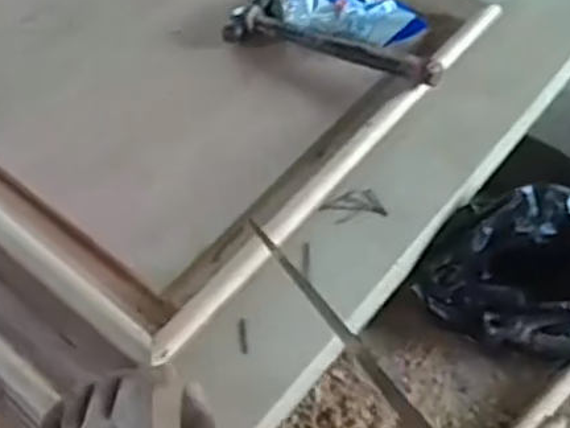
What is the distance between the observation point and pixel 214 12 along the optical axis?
86.5cm

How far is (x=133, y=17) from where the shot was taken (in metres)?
0.883

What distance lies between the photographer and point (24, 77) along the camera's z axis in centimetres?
87.0

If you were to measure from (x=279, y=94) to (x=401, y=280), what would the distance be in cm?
25.0

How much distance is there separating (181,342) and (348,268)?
14.8 centimetres

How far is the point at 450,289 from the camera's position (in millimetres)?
705

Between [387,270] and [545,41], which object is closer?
[387,270]

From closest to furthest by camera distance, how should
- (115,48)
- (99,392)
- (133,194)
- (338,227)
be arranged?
(99,392)
(338,227)
(133,194)
(115,48)

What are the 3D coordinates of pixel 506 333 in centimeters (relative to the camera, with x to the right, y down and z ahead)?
(19.2, 10.4, 68.5)

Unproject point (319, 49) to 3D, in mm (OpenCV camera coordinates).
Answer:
(37, -173, 817)

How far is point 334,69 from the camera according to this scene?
2.630 feet

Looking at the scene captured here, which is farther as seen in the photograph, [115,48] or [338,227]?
[115,48]

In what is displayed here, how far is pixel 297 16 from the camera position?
32.59 inches

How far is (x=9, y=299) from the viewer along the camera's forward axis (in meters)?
0.675

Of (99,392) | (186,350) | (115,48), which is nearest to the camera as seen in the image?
(99,392)

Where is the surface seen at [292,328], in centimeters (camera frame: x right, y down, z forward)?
(0.6, 9.1, 64.0)

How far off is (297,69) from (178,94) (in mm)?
129

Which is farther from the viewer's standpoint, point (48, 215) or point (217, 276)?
point (48, 215)

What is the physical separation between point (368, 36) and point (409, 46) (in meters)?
0.047

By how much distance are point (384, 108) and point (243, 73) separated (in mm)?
168

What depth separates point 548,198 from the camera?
2.250 feet

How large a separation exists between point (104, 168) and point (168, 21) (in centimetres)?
19.8

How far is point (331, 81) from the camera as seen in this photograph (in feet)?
2.608
